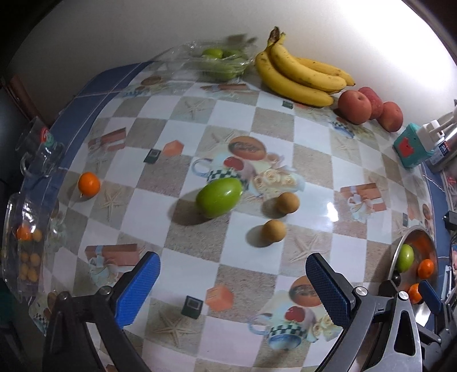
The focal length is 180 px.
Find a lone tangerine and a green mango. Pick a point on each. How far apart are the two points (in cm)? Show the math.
Lone tangerine: at (89, 184), depth ≈ 18.2 cm
Green mango: at (219, 197), depth ≈ 17.5 cm
Difference across the image ≈ 18.4 cm
Depth difference = 18.2 - 17.5 = 0.7 cm
Distance = sqrt(difference across the image^2 + depth difference^2) = sqrt(18.4^2 + 0.7^2) = 18.4 cm
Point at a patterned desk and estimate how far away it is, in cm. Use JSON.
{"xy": [311, 137], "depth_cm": 24.6}
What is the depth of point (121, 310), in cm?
5.5
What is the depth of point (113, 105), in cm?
26.4
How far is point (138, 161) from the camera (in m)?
0.225
